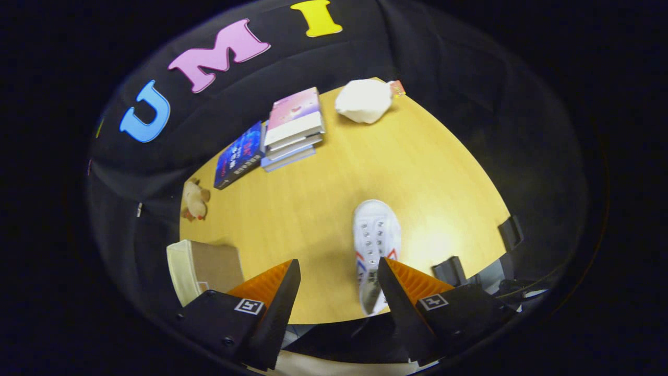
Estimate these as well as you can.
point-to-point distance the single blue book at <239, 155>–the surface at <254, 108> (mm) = 303
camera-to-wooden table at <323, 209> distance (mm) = 371
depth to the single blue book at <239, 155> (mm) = 479
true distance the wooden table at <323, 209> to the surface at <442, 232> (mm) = 249
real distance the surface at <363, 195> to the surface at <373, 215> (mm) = 83
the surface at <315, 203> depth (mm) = 383
